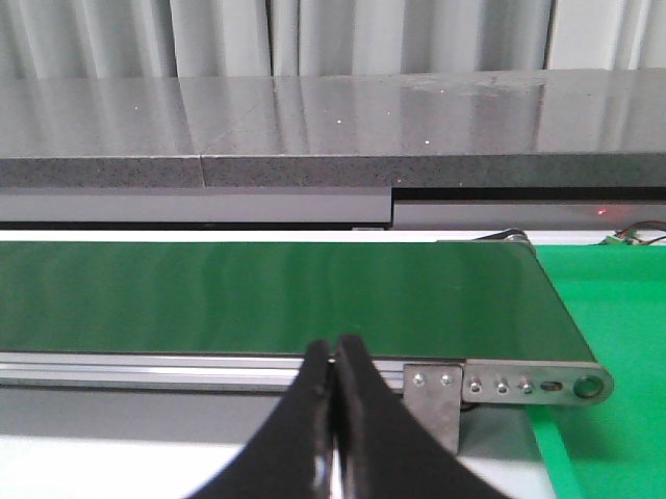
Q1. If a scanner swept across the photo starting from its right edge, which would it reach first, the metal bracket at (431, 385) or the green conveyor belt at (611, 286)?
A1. The green conveyor belt.

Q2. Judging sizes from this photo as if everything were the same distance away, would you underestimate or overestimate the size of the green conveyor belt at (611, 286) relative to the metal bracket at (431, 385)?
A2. Underestimate.

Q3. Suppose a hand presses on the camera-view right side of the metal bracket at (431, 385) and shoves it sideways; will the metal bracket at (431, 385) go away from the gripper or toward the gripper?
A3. Toward the gripper.

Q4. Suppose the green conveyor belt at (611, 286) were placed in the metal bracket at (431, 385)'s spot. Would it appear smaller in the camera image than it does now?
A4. No.

